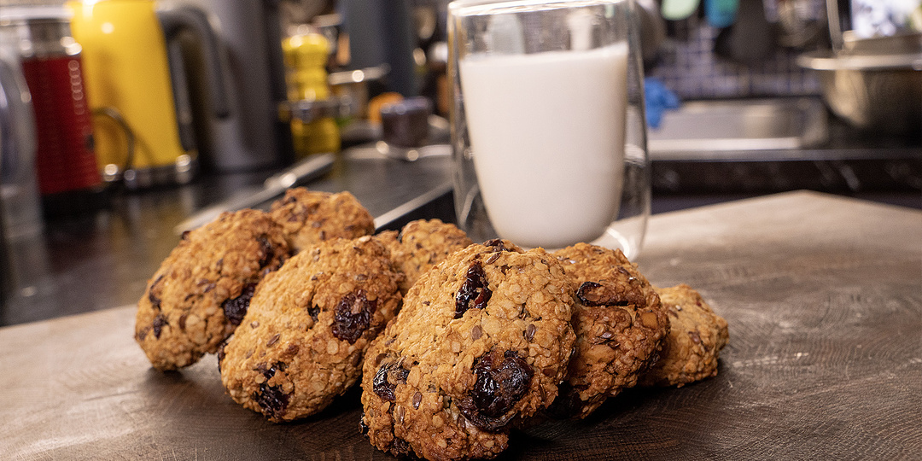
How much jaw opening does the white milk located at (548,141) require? 0.071 m.
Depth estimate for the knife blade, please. 0.726 m.
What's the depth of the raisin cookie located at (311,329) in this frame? 0.422 m.
